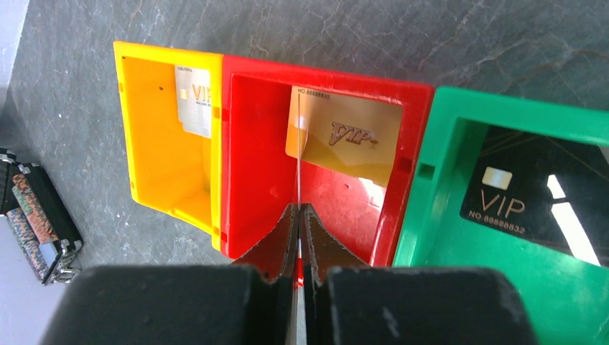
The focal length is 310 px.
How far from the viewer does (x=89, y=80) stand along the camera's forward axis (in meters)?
0.44

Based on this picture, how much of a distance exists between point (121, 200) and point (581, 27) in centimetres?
54.8

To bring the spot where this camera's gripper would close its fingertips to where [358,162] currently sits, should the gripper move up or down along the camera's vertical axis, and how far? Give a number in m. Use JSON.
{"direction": "up", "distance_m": 0.024}

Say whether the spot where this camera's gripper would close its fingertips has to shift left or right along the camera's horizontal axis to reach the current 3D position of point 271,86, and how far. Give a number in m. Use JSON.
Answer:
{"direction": "left", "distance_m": 0.020}

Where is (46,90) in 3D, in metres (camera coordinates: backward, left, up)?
(-0.527, 0.440, 0.143)

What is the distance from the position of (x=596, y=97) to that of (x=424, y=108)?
4.03 inches

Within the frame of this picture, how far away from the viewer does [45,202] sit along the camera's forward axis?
617mm

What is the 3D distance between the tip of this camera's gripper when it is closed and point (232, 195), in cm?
7.7

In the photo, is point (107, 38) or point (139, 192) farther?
point (107, 38)

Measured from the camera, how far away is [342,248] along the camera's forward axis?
0.09 m

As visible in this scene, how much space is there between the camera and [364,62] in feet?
0.70

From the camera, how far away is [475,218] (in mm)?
159

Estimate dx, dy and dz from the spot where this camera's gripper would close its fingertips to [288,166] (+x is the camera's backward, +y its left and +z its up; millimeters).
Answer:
(-105, 11, 23)

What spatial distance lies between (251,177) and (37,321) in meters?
0.93

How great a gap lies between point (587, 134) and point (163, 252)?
47.8 cm

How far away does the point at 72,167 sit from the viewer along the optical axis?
1.827ft

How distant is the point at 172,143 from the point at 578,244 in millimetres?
301

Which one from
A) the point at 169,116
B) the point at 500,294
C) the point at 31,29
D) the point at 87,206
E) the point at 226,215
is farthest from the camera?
the point at 87,206

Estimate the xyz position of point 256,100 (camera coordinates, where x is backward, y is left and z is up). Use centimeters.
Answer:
(-19.8, 3.0, 4.7)

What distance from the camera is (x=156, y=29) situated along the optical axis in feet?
1.06

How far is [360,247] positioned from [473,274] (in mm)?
225

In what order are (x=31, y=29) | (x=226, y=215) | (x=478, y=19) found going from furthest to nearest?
(x=31, y=29) → (x=226, y=215) → (x=478, y=19)

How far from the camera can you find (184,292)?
0.105ft

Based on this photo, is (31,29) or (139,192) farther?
(31,29)

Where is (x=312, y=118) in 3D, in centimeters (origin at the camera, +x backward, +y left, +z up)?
(-20.9, -0.7, 3.7)

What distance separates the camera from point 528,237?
0.483 ft

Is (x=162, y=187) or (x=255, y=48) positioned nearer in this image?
(x=255, y=48)
